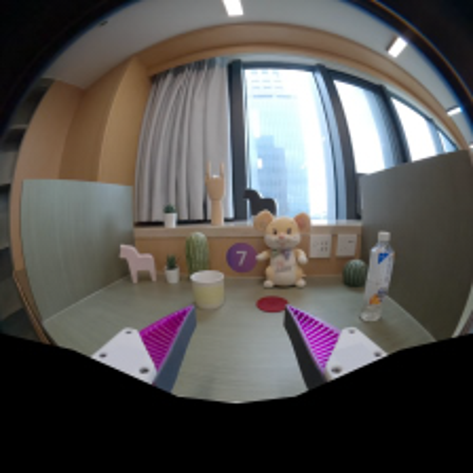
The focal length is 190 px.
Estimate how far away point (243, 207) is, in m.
1.187
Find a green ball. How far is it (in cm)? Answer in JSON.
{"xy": [355, 271], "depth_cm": 51.2}
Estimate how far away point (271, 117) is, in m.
1.212
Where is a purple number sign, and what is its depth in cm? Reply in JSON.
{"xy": [239, 256], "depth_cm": 70.4}
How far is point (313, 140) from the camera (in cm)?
121.1
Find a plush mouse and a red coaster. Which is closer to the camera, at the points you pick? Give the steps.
Plush mouse: at (281, 233), depth ≈ 57.1 cm
Red coaster: at (271, 303), depth ≈ 48.8 cm
Compare the depths: 48.8 < 57.1
Closer to the camera: red coaster
